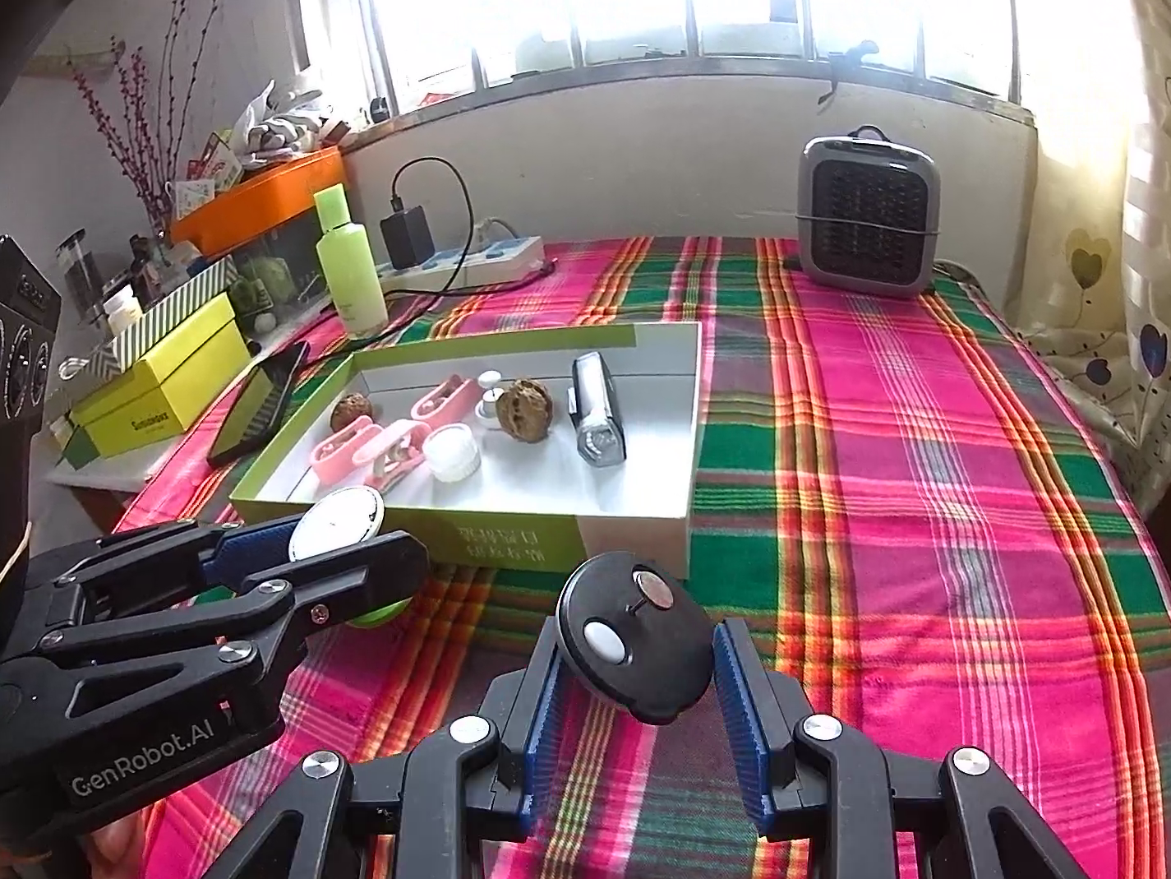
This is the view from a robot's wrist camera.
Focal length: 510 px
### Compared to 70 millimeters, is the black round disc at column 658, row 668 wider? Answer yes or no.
no

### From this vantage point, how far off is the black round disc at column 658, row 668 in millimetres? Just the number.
106

